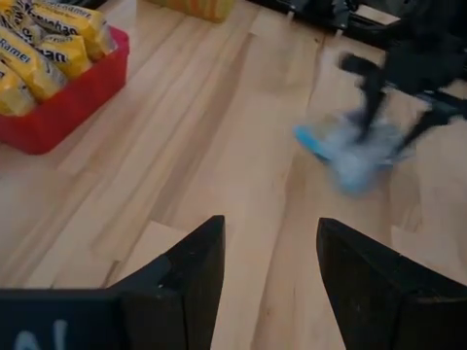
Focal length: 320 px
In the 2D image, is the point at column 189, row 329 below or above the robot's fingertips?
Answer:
Below.
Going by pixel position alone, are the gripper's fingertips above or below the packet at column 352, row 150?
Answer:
Below.
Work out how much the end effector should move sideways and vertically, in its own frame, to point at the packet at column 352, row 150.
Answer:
Right 132 mm / down 55 mm.
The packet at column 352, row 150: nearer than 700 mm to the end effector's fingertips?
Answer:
Yes.
